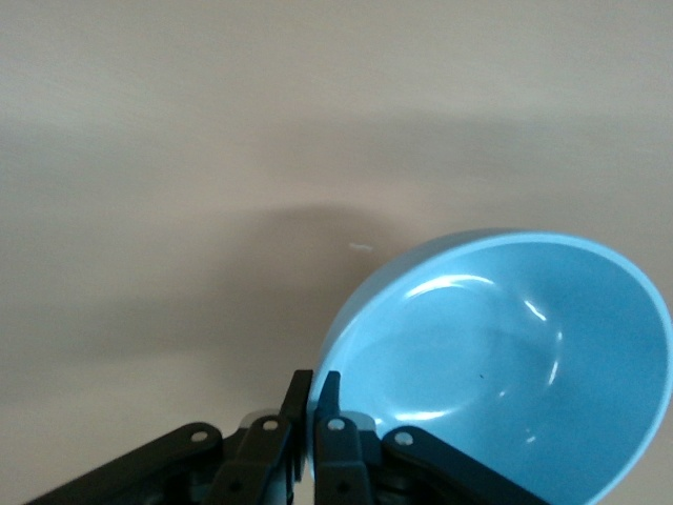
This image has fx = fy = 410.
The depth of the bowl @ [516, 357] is 0.184 m.
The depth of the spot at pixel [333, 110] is 0.204 m.
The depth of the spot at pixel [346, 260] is 0.227 m.
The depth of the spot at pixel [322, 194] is 0.214 m.
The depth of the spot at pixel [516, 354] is 0.184 m.
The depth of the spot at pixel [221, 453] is 0.110 m.
